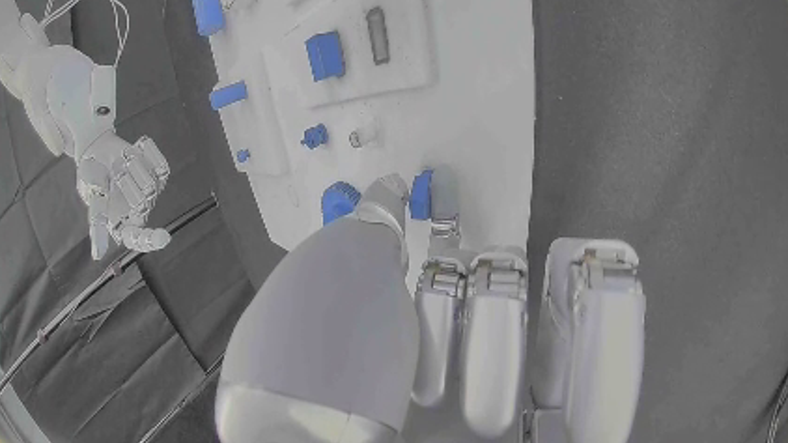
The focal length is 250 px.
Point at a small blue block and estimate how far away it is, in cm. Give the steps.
Position in the image: (325, 49)
Opposite edges: (321, 35), (330, 77)
Apparent span = √((330 - 321)² + (77 - 35)²) = 43 px
Actual span ≈ 2.2 cm
Distance from the camera = focal length × actual span / apparent span = 250 × 2.2 / 43 = 12.8 cm
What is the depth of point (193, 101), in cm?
46.6
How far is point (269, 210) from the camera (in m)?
0.341
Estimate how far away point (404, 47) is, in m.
0.119
